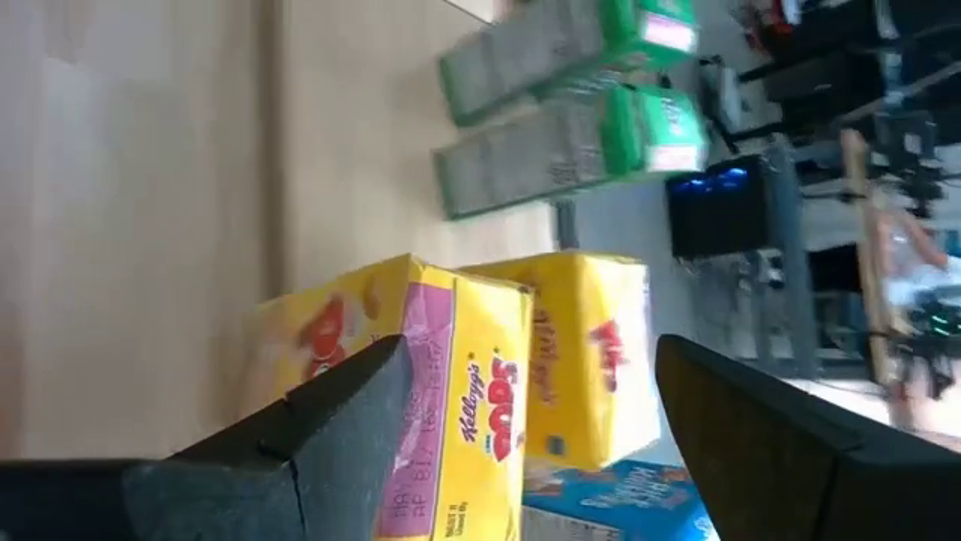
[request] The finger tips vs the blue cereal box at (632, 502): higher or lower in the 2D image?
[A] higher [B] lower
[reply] A
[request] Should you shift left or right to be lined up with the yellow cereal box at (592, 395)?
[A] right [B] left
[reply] A
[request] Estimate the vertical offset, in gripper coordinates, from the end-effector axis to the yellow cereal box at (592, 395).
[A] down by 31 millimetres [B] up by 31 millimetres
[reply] A
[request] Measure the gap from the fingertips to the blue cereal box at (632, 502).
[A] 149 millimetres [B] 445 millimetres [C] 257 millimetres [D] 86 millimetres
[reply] A
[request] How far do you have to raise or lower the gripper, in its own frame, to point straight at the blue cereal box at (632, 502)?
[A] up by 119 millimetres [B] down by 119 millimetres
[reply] B
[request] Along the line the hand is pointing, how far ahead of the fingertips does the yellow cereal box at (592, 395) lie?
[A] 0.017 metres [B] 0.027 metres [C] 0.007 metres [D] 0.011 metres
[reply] B
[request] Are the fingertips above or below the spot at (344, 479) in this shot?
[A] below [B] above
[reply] B
